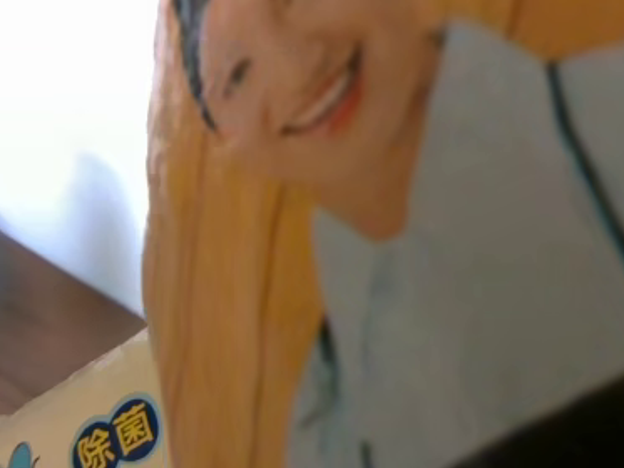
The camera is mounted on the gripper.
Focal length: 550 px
Going straight from the surface at (x=19, y=166) to the surface at (x=449, y=465) covers 22 inches.
Of the two, the surface at (x=576, y=223) and the surface at (x=4, y=391), the farther is the surface at (x=4, y=391).
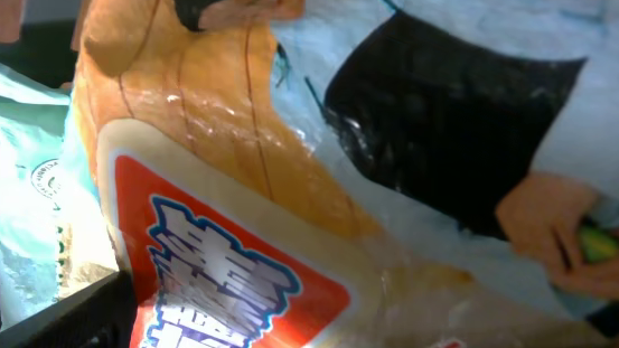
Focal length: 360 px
Going straight from the surface at (x=414, y=316) to the surface at (x=196, y=101) covers 2 inches.
